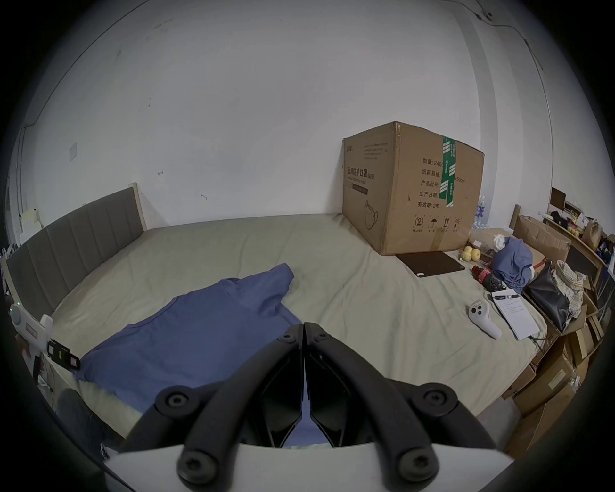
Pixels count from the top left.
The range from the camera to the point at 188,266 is 591 mm.
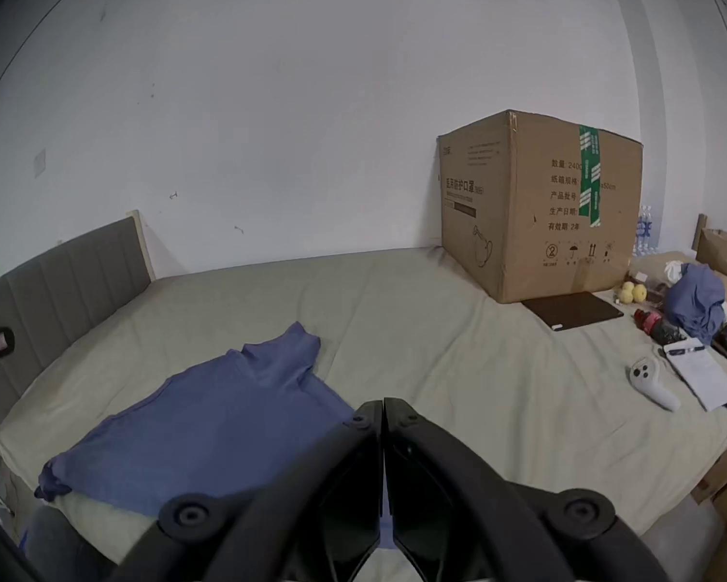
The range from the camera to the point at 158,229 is 1142 mm.
